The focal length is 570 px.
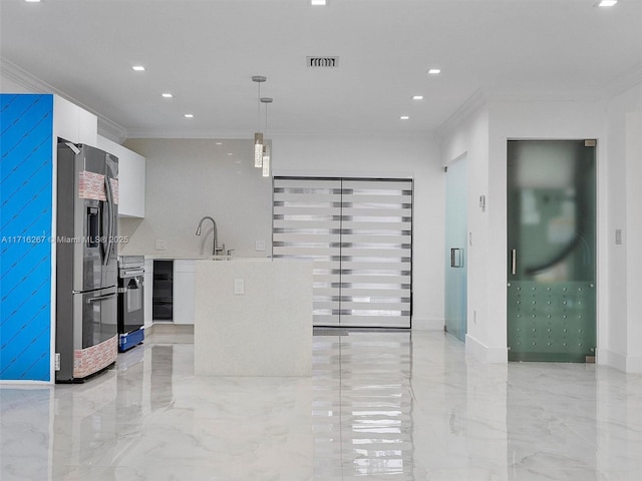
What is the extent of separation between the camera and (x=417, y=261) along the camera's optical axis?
25.7ft

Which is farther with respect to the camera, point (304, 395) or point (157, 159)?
point (157, 159)

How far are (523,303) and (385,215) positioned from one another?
8.80ft

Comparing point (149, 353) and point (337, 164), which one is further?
point (337, 164)

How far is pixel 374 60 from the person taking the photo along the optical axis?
4777mm

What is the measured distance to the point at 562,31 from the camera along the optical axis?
13.4 feet

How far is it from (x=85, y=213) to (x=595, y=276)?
479 centimetres

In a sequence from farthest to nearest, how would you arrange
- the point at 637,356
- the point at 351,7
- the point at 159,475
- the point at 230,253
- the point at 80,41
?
the point at 230,253 > the point at 637,356 > the point at 80,41 > the point at 351,7 > the point at 159,475

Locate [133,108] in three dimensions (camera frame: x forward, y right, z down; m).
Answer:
(6.56, -2.16, -1.52)

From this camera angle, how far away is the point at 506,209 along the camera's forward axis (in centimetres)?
566

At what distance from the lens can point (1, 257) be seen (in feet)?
14.5

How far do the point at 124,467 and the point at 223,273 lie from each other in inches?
86.2

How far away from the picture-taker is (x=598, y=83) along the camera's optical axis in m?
5.36

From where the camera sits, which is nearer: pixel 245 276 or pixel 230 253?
pixel 245 276

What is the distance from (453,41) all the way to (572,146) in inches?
84.1

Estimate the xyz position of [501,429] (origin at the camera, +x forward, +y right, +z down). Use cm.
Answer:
(348, 110, 116)

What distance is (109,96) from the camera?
19.8ft

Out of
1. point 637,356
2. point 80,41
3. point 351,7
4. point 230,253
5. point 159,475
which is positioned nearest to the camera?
point 159,475

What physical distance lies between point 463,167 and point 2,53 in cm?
490

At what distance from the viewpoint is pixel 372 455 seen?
9.80 ft

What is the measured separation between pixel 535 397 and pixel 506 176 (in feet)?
7.49

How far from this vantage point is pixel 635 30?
160 inches

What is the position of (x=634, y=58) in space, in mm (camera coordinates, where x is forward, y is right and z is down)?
(4688, 2582, -1500)
